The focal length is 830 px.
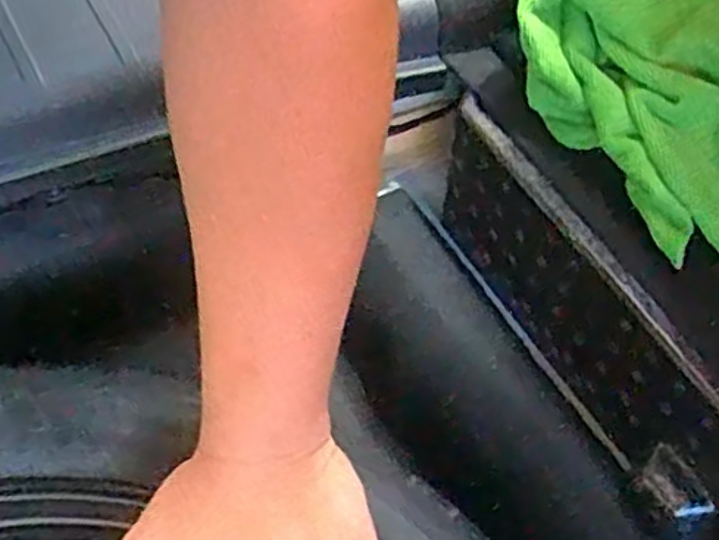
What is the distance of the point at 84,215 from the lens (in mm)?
511

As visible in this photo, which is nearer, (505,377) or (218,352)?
(218,352)

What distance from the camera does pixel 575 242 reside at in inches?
18.14

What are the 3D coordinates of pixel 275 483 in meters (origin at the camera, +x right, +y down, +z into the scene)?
(-0.039, 0.103, 0.395)

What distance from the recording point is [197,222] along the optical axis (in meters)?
0.339

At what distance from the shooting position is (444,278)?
55.9 cm

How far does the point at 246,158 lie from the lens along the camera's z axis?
0.295 m

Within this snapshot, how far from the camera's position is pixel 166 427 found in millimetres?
451

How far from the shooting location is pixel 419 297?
55.7 cm

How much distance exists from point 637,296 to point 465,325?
13.9cm

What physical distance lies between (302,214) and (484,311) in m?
0.258

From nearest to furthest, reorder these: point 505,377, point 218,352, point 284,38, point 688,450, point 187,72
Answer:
point 284,38 < point 187,72 < point 218,352 < point 688,450 < point 505,377

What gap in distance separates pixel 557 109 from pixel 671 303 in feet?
0.437

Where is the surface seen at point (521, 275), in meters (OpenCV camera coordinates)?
(0.104, 0.004, 0.521)

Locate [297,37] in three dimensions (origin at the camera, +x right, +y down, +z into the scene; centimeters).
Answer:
(-1.8, -7.3, 27.3)

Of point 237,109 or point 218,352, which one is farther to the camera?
point 218,352

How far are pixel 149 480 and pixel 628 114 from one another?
326 mm

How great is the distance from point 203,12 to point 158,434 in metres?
0.247

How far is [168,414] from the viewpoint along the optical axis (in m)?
0.455

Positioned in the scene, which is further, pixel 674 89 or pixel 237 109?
pixel 674 89

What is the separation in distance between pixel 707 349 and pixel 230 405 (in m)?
0.242

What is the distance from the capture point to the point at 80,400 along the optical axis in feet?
1.476

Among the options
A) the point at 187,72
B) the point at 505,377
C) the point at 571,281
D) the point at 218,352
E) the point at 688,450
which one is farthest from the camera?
the point at 505,377
